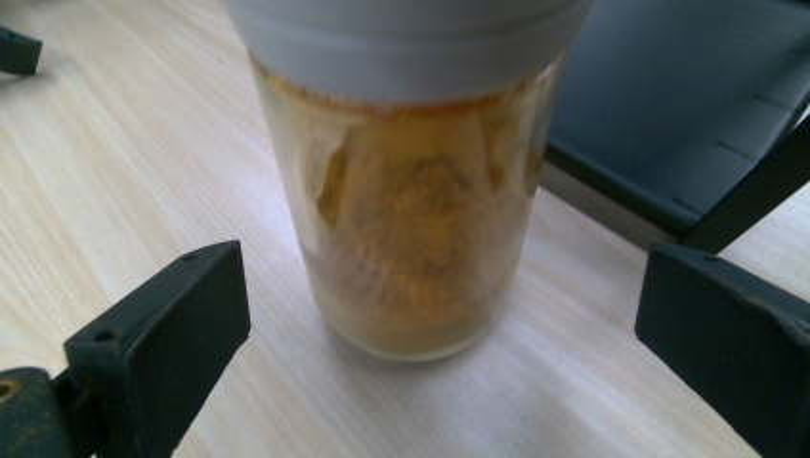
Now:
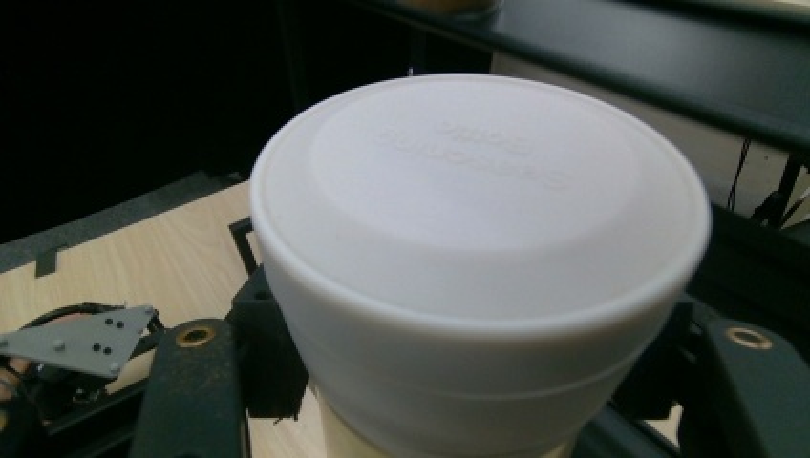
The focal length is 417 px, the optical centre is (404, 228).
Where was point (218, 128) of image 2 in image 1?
out of view
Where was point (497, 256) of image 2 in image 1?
out of view
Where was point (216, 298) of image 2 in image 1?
out of view
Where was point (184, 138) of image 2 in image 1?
out of view
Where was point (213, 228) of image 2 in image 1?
out of view
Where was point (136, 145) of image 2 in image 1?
out of view
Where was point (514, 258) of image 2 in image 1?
out of view
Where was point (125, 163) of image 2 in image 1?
out of view
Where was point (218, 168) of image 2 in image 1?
out of view
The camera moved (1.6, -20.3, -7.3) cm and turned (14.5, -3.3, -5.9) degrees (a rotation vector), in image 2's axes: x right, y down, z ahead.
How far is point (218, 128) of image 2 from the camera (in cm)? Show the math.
Same point in image 1: out of view, so can't triangulate
Depth ≈ 132.4 cm
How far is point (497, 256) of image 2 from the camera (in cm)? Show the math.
Same point in image 1: out of view, so can't triangulate
Depth ≈ 5.0 cm
